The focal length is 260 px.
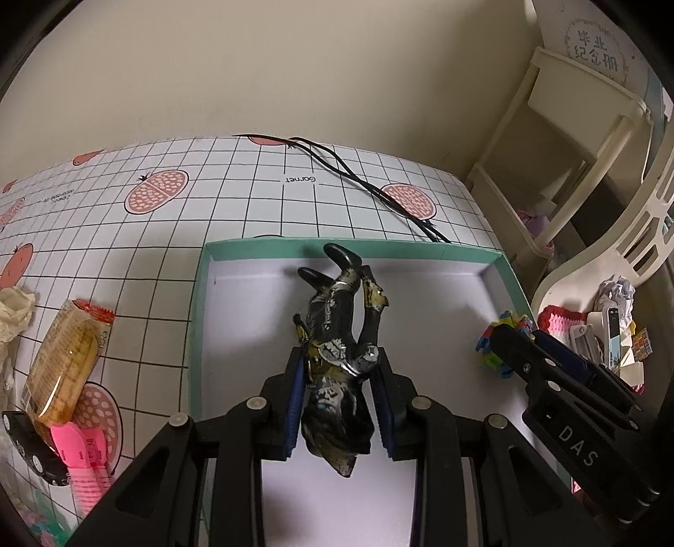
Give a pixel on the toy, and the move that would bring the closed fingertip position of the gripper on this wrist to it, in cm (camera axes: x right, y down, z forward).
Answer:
(484,343), offset (9.8, 0.1, 1.8)

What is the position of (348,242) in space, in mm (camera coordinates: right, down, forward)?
(8, -29, 158)

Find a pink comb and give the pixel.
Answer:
[84, 455]

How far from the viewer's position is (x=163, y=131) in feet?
0.91

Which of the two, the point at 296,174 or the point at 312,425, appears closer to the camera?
the point at 312,425

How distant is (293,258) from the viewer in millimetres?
156

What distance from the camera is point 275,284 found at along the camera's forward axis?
0.523ft

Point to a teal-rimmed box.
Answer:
(350, 245)

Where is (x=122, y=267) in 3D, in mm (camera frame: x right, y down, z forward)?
(-156, -16, 141)

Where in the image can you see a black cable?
(371,189)

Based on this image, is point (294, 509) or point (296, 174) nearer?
point (294, 509)

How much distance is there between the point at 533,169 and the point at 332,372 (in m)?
0.56

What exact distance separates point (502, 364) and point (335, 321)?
121 mm

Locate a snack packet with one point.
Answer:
[67, 357]

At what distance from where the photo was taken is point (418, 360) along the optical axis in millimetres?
152

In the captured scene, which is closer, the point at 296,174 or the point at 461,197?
the point at 296,174

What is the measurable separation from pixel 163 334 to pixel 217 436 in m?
0.09

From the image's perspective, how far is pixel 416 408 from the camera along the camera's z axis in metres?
0.07

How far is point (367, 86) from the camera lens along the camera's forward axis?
27.6 centimetres

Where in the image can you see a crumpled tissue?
[14, 311]

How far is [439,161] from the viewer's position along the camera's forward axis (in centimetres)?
38.8

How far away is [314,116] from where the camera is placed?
12.28 inches

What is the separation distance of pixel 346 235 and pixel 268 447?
168 millimetres
